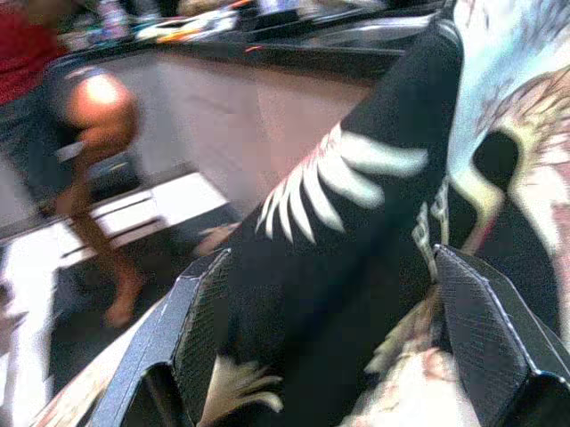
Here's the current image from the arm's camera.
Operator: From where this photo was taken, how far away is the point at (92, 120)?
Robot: About 37.5 in.
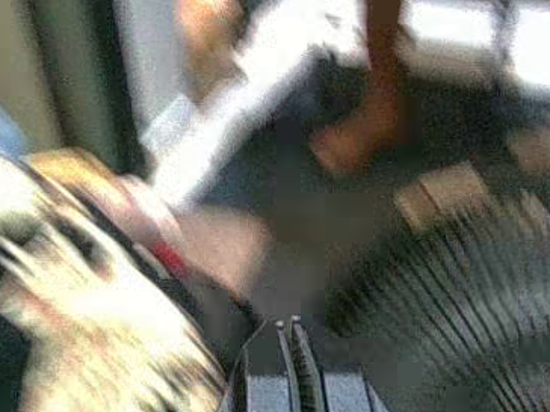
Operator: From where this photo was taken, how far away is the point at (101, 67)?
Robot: About 41.0 in.
